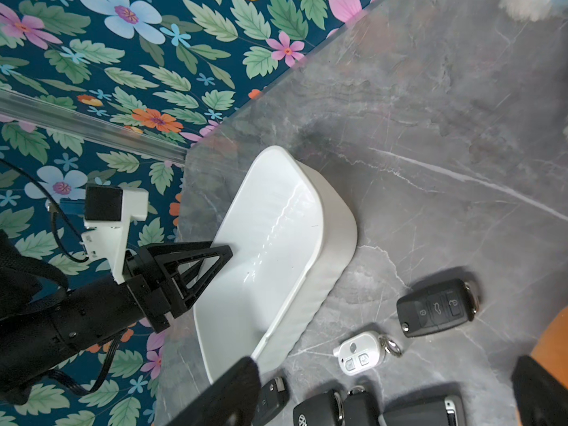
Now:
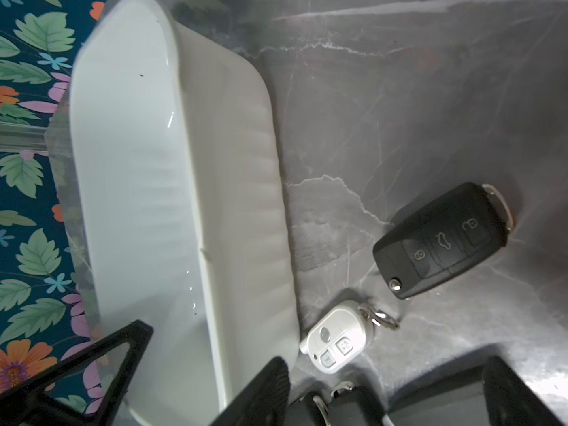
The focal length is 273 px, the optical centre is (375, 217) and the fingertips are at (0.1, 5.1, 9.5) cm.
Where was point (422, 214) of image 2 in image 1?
[429, 289]
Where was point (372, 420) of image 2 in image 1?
[371, 415]
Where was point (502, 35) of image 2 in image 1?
[490, 205]
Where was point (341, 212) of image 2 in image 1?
[382, 273]
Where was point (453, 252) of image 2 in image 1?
[441, 316]
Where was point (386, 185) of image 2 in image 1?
[413, 265]
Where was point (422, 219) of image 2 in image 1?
[428, 292]
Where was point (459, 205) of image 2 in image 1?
[450, 290]
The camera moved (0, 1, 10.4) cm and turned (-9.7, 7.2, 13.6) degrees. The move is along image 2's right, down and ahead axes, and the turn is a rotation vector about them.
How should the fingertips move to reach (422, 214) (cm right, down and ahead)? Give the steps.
In image 1: (429, 289)
Lens distortion: small, but non-square pixels can throw off triangulation
Depth ≈ 12.9 cm
Right of the camera = (x - centre x) * depth / focal length = (422 - 375) * 12.9 / 273 = 2.2 cm
Down from the camera = (y - centre y) * depth / focal length = (214 - 217) * 12.9 / 273 = -0.1 cm
From the fingertips = (right, down, depth) - fingertips = (2.2, -0.1, 12.9) - (0.1, 5.1, 9.5) = (2.1, -5.2, 3.4) cm
If I closed now, would that point be between the fingertips? no
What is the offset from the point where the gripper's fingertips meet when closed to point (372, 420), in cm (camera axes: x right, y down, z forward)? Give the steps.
In image 1: (371, 415)
Lens distortion: small
Without the rotation = (371, 415) rotated by (9.7, -7.2, -13.6) degrees = (376, 352)
Disparity in y = 352 - 420 = -68 px
Pixels from centre = 352 - 217 = 135 px
Depth = (focal length * move down - pixels from centre * move ahead) / disparity = (273 * 1 - 135 * 10.4) / (-68) = (273 - 1404) / (-68) = -1131 / (-68) = 16.6 cm
Right of the camera ≈ -0.2 cm
Down from the camera ≈ 11.6 cm
From the fingertips = (right, down, depth) - fingertips = (-0.2, 11.6, 16.6) - (0.1, 5.1, 9.5) = (-0.3, 6.5, 7.1) cm
If I closed now, would that point be between the fingertips? no
